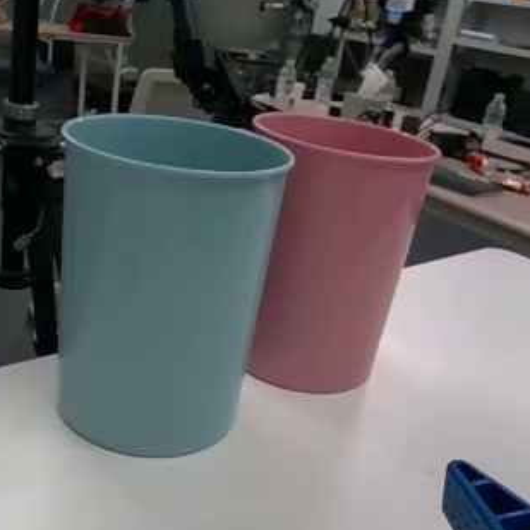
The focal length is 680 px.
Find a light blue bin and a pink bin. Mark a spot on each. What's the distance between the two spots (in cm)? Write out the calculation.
Light blue bin: at (163, 285), depth: about 44.1 cm
Pink bin: at (342, 251), depth: about 55.5 cm
Gap across the image: about 14.5 cm
Depth gap = 55.5 - 44.1 = 11.4 cm
Distance = sqrt(gap across the image^2 + depth gap^2) = sqrt(14.5^2 + 11.4^2) = 18.4 cm
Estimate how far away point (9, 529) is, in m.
0.419
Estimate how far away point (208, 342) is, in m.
0.470
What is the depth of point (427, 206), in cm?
181.2
